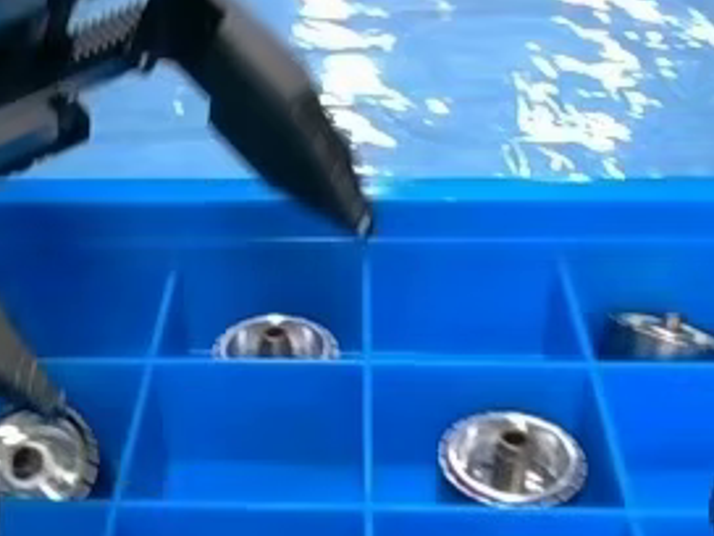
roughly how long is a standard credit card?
About 8.6 cm.
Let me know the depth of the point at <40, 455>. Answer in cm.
approx. 22.8 cm
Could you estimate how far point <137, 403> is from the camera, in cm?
approx. 24.0 cm
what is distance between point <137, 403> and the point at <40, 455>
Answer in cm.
approx. 2.6 cm
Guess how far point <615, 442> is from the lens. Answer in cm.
approx. 23.6 cm
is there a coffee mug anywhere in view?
No, no mug in view.
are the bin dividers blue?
Yes, they're blue.
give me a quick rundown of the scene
A blue divided bin holds a few shiny round metal parts in separate compartments, with other compartments empty. Dark gripper fingers reach in from the left, one of them over a part at the lower left. Behind the bin is a glossy light blue surface with bright reflections.
